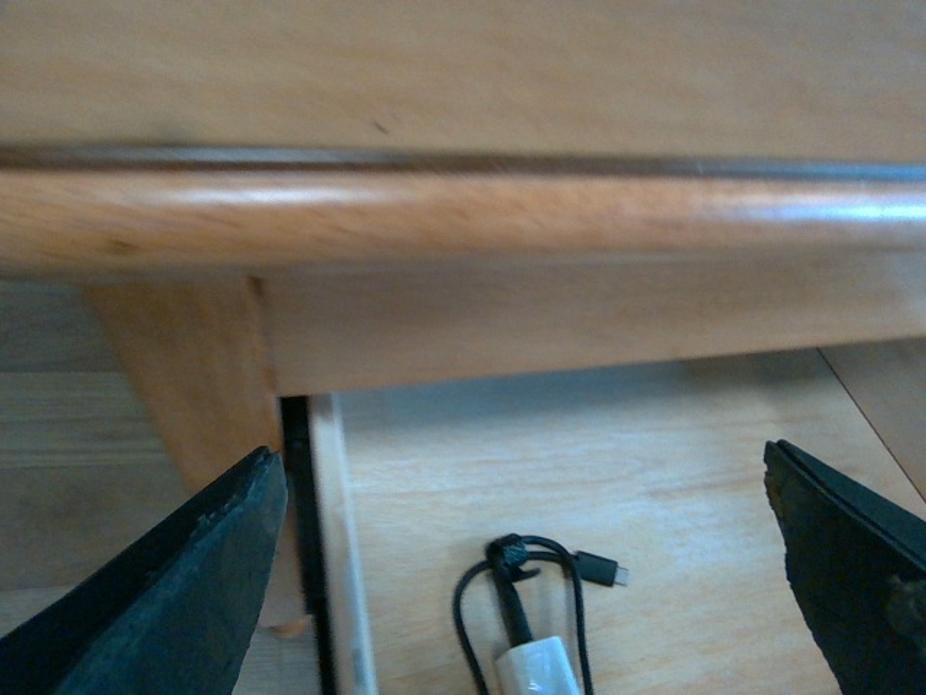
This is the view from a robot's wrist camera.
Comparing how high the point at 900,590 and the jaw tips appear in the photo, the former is lower.
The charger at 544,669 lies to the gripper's right.
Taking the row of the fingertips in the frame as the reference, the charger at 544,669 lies below it.
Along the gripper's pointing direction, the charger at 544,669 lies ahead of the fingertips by 6 centimetres.
